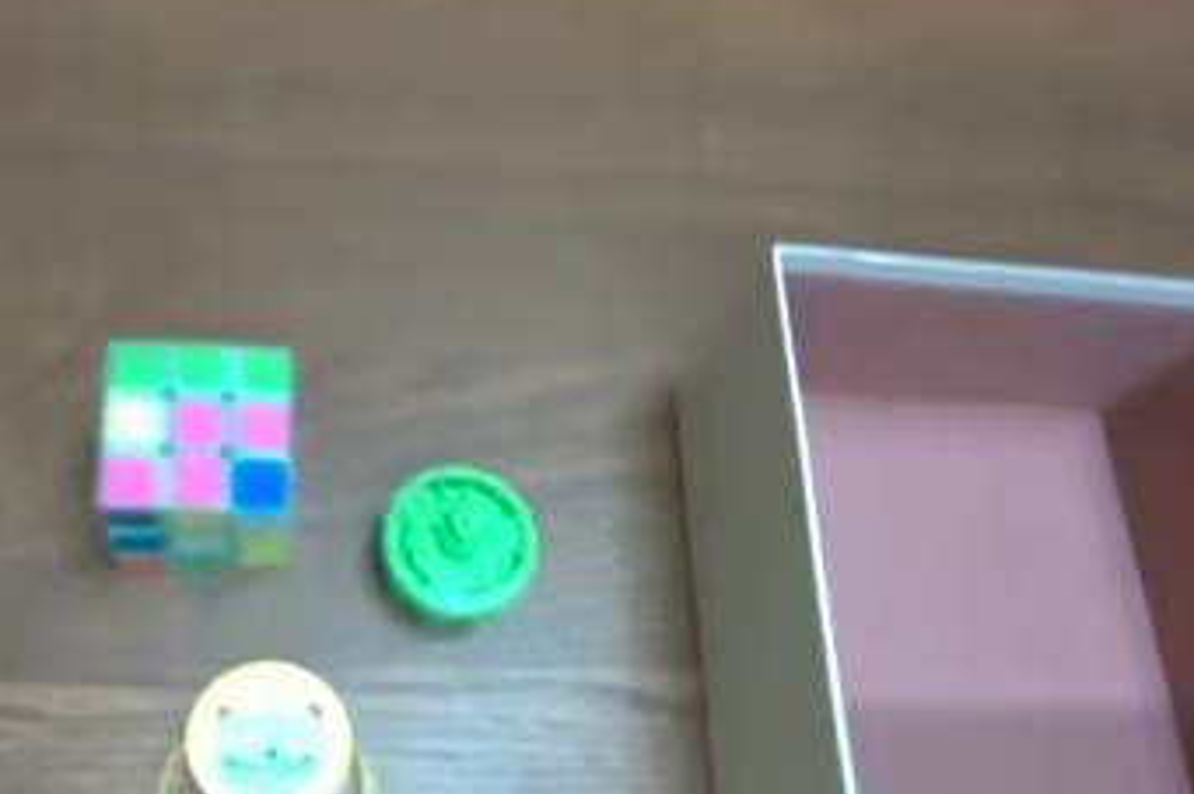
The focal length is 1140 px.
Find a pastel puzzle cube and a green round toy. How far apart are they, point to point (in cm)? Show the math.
Pastel puzzle cube: at (201, 400), depth ~ 34.6 cm
Green round toy: at (456, 526), depth ~ 38.3 cm
Gap in the image plane ~ 8.7 cm
Depth gap = 38.3 - 34.6 = 3.7 cm
Straight-line distance = sqrt(gap in the image plane**2 + depth gap**2) = sqrt(8.7**2 + 3.7**2) = 9.5 cm
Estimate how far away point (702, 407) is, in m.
0.41
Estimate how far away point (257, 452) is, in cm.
34.4
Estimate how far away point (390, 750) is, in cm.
37.7
